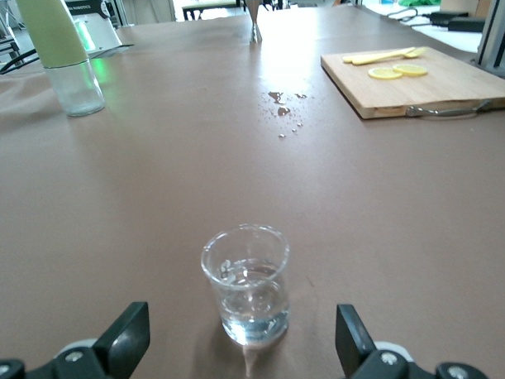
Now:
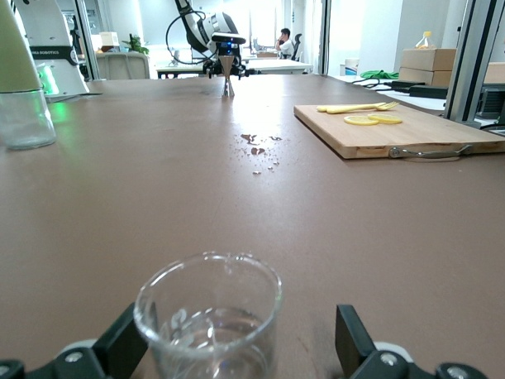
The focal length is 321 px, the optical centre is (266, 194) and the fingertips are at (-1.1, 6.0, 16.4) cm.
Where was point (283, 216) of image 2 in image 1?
[302, 179]
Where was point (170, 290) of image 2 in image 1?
[220, 248]
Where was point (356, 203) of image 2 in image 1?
[367, 166]
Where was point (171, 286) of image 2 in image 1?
[220, 246]
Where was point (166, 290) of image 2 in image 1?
[217, 249]
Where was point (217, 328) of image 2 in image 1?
[250, 271]
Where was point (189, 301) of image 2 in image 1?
[231, 255]
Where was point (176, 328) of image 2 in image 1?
[224, 271]
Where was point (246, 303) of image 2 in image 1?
[268, 256]
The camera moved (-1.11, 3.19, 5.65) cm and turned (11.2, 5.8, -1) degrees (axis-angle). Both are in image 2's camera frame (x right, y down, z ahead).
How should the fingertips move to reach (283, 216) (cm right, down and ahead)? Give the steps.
Same point in image 1: (302, 179)
Lens distortion: small
Without the rotation = (302, 179) rotated by (-11.2, -5.8, 1) degrees = (269, 242)
Parallax in y = 242 - 216 = 26 px
Pixels from centre = 242 - 194 = 48 px
Depth = (focal length · move down - pixels from centre · move ahead) / parallax = (321 · 3.19 - 48 · 5.65) / 26 = (1023.99 - 271.2) / 26 = 752.79 / 26 = 29.0 cm
Right of the camera = (x - centre x) · depth / focal length = (283 - 266) · 29.0 / 321 = 1.5 cm
Down from the camera = (y - centre y) · depth / focal length = (216 - 194) · 29.0 / 321 = 2.0 cm
Offset = (right, down, depth) - fingertips = (1.5, 2.0, 29.0) - (-1.1, 6.0, 16.4) = (2.6, -4.0, 12.6) cm
Would closing now pinch that exact spot? no
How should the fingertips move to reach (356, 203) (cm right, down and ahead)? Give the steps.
Same point in image 1: (367, 166)
Lens distortion: small
Without the rotation = (367, 166) rotated by (-11.2, -5.8, 1) degrees = (332, 230)
Parallax in y = 230 - 203 = 27 px
Pixels from centre = 230 - 194 = 36 px
Depth = (focal length · move down - pixels from centre · move ahead) / parallax = (321 · 3.19 - 36 · 5.65) / 27 = (1023.99 - 203.4) / 27 = 820.59 / 27 = 30.4 cm
Right of the camera = (x - centre x) · depth / focal length = (356 - 266) · 30.4 / 321 = 8.5 cm
Down from the camera = (y - centre y) · depth / focal length = (203 - 194) · 30.4 / 321 = 0.9 cm
Offset = (right, down, depth) - fingertips = (8.5, 0.9, 30.4) - (-1.1, 6.0, 16.4) = (9.6, -5.1, 14.0) cm
Would closing now pinch that exact spot? no
